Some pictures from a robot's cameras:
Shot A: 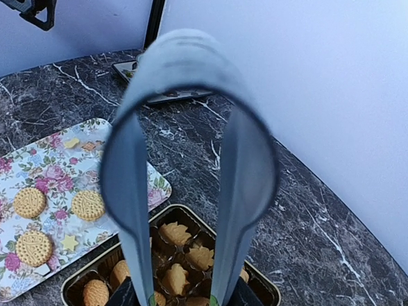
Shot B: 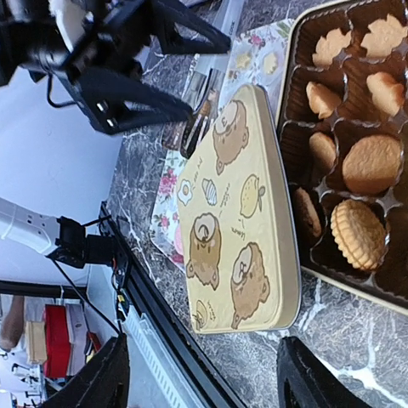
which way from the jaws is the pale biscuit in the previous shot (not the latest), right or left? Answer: Left
